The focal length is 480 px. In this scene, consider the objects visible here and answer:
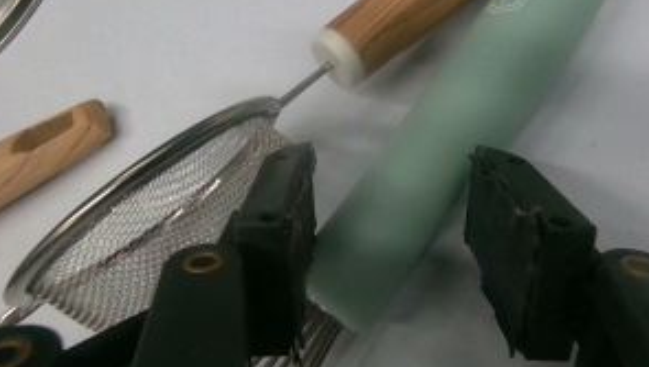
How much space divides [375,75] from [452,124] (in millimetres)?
54

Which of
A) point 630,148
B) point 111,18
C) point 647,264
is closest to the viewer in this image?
point 647,264

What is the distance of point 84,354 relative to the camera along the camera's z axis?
0.208 ft

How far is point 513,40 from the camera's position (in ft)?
0.37

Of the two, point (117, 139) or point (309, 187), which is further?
point (117, 139)

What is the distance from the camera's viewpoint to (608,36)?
123mm

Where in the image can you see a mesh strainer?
[152,216]

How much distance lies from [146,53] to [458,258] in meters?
0.13

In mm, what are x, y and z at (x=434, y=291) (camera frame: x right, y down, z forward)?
(27, 26, 117)

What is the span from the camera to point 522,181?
0.264 ft

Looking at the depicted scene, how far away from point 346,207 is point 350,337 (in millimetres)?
42

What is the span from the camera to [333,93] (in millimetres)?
145

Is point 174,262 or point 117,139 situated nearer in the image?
point 174,262

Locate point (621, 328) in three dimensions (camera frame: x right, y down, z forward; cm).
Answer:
(3.7, 1.8, 5.9)

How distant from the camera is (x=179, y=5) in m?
0.18

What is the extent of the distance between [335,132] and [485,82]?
0.176ft

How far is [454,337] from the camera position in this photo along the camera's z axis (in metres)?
0.11

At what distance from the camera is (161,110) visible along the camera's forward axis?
0.17 m
